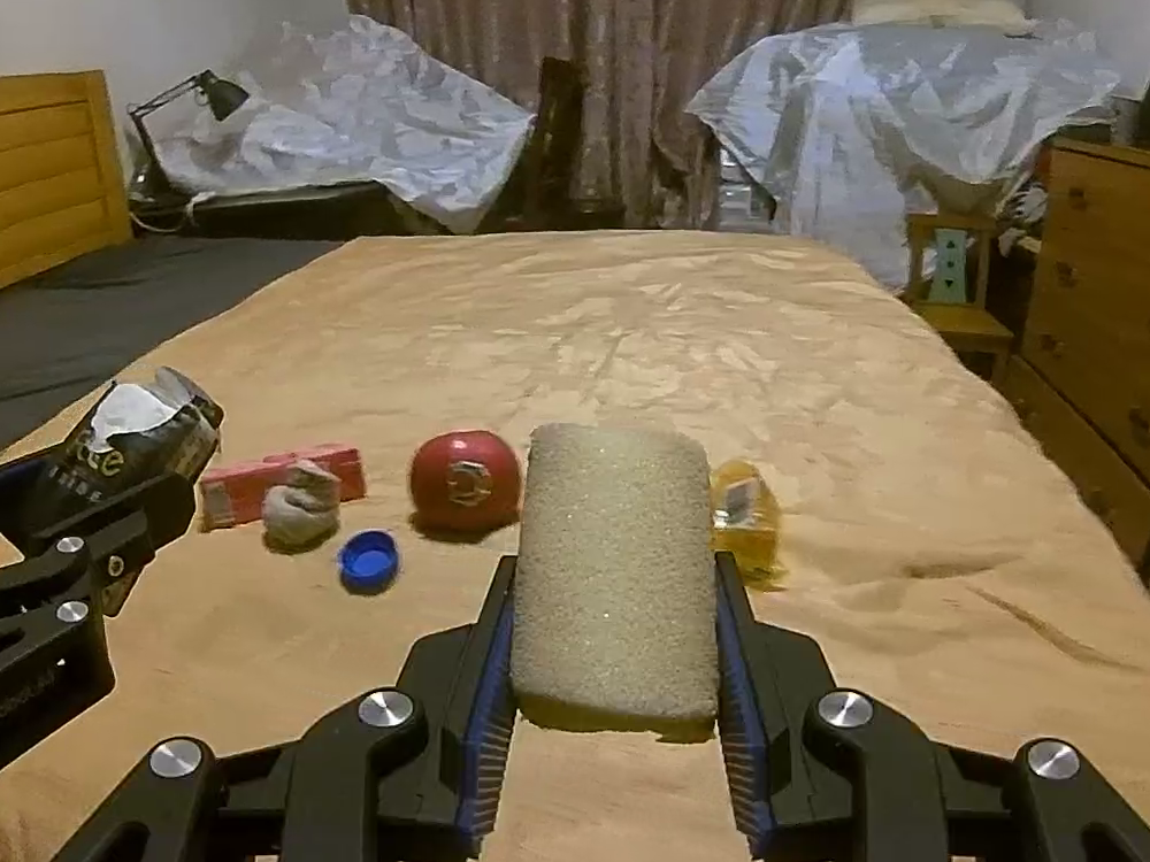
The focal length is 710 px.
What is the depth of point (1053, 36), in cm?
174.4
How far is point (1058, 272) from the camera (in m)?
1.45
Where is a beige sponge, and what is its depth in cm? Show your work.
Pixel: (613, 578)
Edge pixels: (516, 575), (713, 583)
Apparent size = √((713 - 516)² + (583 - 575)²) = 197 px
True size ≈ 2.9 cm
Depth = focal length × true size / apparent size = 710 × 2.9 / 197 = 10.5 cm
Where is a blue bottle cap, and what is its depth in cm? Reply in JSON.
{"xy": [370, 558], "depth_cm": 43.2}
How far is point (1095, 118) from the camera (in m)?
1.48
